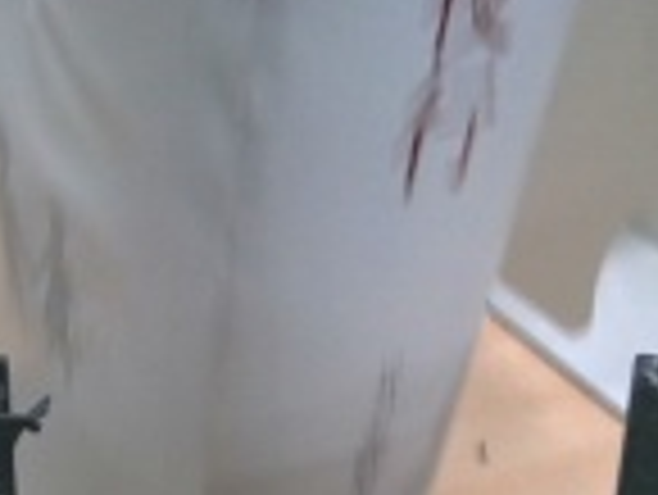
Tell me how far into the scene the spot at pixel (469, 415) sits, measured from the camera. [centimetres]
In this image, the depth of the spot at pixel (469, 415) is roughly 28.9 centimetres.
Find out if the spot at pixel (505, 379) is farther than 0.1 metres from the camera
yes
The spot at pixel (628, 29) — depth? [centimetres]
The estimated depth of the spot at pixel (628, 29) from the camera is 25.3 centimetres.
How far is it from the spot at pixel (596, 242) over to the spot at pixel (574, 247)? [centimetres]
Between the spot at pixel (596, 242) and the spot at pixel (574, 247), the distance is 0.8 centimetres.
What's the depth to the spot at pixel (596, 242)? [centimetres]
Along the camera's viewing axis, the spot at pixel (596, 242) is 27.8 centimetres out.
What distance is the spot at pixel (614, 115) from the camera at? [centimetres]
The spot at pixel (614, 115) is at a depth of 26.3 centimetres.
